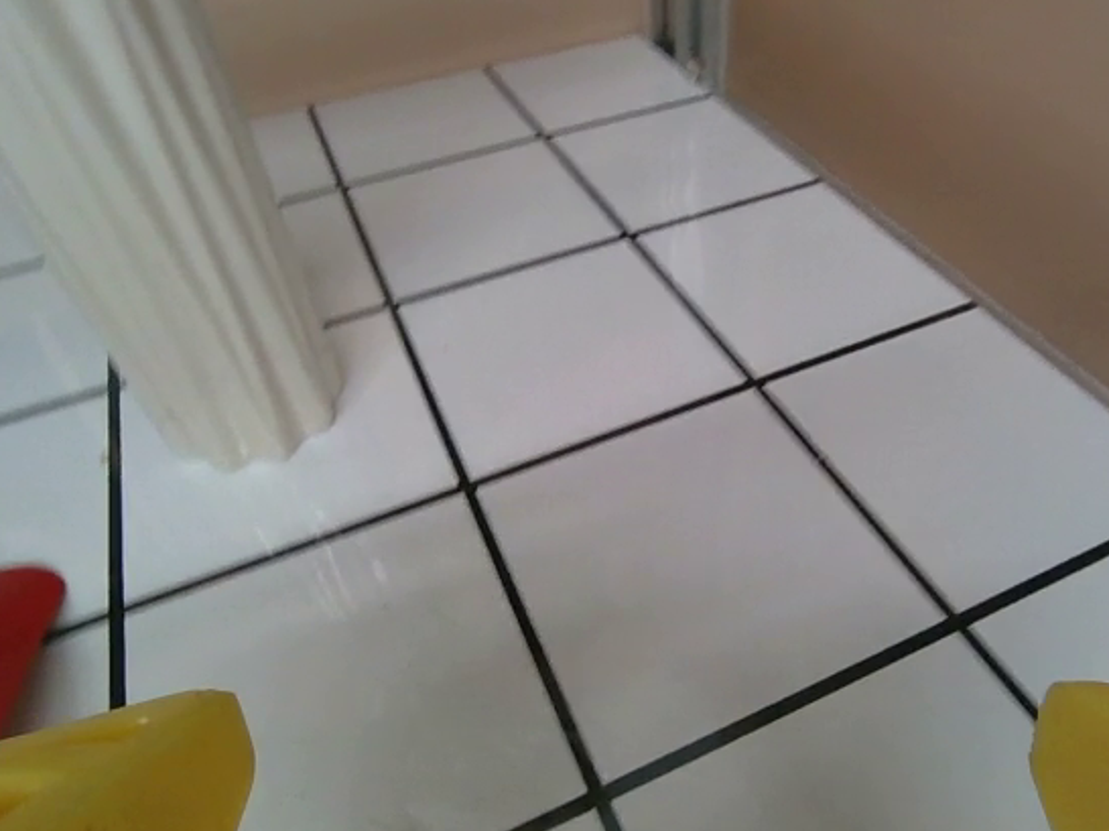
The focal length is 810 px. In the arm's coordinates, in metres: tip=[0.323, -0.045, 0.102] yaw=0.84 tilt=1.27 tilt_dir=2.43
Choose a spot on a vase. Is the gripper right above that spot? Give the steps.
Vase: at (157, 204)
Going straight down, the gripper lands: below the image
Offset right in the image ≈ -0.111 m
Offset up in the image ≈ 0.129 m
Image right, in the arm's axes = (cos(yaw), sin(yaw)) = (cos(0.84), sin(0.84)) = (0.667, 0.745)
Image up, in the arm's axes = (-sin(yaw), cos(yaw)) = (-0.745, 0.667)
Move = offset right × image right + offset up × image up = -0.111 × (0.667, 0.745) + 0.129 × (-0.745, 0.667) = (-0.170, 0.003) m
Goal = tip + move = (0.323, -0.045) + (-0.170, 0.003) = (0.153, -0.042) m
Distance to move = √((-0.170)² + 0.003²) = 0.170 m
Lined up (within 0.02 m)? 0.170 ≥ 0.02, so no
